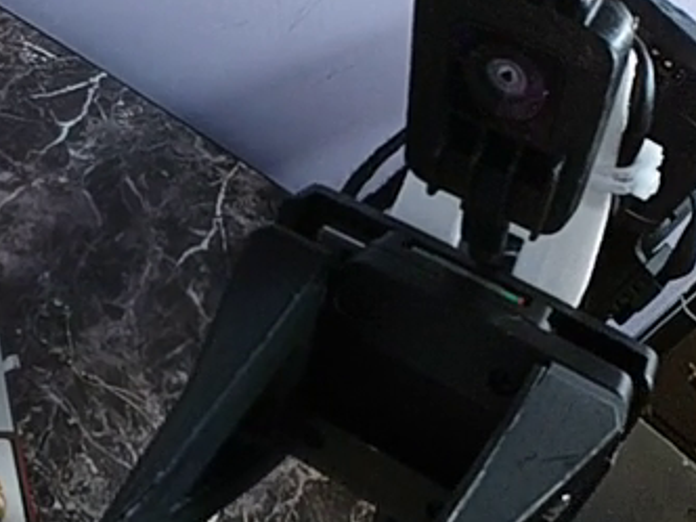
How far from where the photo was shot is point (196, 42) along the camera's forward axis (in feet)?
2.508

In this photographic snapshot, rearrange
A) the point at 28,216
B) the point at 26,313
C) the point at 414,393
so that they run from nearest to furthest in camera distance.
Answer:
the point at 414,393
the point at 26,313
the point at 28,216

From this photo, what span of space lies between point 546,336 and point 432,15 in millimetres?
74

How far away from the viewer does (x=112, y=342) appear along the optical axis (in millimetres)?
476

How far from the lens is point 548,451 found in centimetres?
13.2

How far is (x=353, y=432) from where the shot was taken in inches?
7.10

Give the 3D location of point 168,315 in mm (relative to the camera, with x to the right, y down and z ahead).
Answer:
(-134, 41, 528)

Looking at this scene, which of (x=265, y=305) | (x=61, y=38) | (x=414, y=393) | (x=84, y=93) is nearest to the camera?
(x=265, y=305)

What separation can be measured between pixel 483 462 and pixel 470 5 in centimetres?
8.1

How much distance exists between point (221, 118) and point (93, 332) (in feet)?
1.305

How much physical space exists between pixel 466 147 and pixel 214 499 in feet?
0.303

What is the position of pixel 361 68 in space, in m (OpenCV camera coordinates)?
(0.017, -0.204, 0.747)

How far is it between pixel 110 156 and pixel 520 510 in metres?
0.572

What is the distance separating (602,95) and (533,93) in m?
0.013

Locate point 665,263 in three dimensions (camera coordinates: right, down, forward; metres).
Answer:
(0.131, 0.000, 0.279)

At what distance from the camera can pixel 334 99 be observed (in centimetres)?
77.2

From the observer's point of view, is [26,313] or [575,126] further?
[26,313]

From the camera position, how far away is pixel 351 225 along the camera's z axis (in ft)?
0.591

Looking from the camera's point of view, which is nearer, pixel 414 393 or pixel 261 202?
pixel 414 393

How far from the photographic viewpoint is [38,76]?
64.4cm

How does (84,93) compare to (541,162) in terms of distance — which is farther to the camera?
(84,93)

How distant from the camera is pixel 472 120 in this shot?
0.134m

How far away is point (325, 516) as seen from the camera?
1.573 ft
